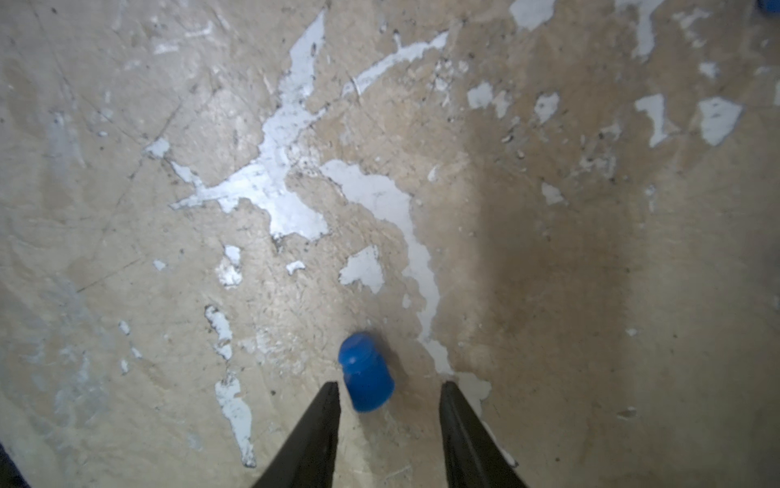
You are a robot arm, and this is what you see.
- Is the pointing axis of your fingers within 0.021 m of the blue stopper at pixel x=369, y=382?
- yes
